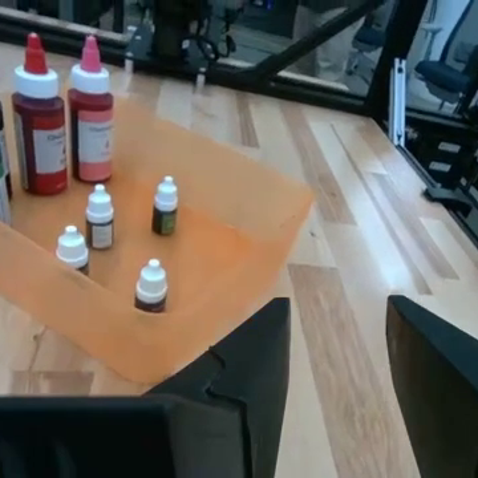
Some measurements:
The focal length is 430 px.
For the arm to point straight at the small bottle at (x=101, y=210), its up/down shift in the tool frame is 0.03 metres down.
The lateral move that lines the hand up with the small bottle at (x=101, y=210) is 0.16 metres to the left.
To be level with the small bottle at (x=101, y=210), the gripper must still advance 0.20 metres.
